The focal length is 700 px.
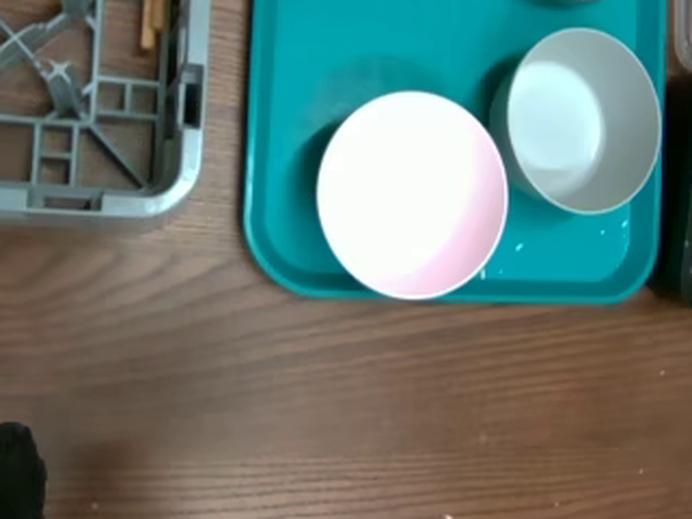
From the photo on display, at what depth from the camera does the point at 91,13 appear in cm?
38.7

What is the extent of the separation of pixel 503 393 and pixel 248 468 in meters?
0.18

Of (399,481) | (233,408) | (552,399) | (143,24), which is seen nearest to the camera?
(143,24)

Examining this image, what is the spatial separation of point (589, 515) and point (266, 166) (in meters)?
0.34

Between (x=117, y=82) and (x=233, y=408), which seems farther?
(x=233, y=408)

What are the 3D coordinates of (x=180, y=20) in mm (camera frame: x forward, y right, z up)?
(326, -78, 113)

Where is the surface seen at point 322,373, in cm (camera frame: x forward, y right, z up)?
(44.3, -1.4, -7.1)

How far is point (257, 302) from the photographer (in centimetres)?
42.9

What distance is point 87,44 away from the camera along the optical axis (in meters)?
0.39

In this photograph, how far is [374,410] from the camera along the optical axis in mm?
454

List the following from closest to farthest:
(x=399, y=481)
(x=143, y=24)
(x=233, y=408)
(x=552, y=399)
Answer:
1. (x=143, y=24)
2. (x=233, y=408)
3. (x=399, y=481)
4. (x=552, y=399)

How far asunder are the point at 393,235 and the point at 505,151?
97mm

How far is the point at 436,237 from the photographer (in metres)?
0.42

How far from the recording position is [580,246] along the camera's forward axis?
0.50 m

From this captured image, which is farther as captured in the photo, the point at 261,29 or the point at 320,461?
the point at 320,461

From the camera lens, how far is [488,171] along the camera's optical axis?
0.42 meters

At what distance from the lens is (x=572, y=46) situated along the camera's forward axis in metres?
0.45

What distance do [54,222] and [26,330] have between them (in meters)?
0.08

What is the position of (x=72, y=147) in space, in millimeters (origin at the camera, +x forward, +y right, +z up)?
(383, -148, 61)

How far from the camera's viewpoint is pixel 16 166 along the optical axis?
380 mm

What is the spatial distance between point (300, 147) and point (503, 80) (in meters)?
0.15

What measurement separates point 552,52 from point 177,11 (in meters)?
0.25

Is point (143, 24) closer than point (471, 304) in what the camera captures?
Yes
